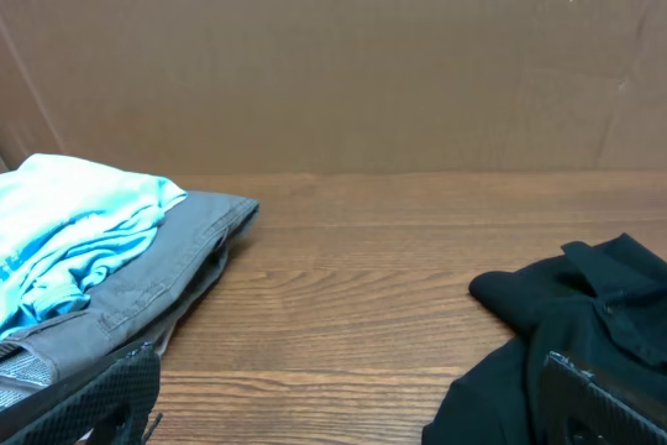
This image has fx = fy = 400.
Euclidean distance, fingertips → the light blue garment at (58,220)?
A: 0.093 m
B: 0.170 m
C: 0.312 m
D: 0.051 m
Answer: C
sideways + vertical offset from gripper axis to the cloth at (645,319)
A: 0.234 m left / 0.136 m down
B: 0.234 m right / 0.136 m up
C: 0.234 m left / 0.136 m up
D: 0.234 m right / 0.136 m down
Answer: D
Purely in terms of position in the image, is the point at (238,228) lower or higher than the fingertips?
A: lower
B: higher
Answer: B
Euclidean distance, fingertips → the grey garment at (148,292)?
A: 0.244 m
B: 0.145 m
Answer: A
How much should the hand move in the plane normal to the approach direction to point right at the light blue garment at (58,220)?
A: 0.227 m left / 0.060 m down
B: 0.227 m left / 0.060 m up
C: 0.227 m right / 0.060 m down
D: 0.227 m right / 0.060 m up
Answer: A
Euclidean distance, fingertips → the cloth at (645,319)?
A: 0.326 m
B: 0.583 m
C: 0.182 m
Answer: A
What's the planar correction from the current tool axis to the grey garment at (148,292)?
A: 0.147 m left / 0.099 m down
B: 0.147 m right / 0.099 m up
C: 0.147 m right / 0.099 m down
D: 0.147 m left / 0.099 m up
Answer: A
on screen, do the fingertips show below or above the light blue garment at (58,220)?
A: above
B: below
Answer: B
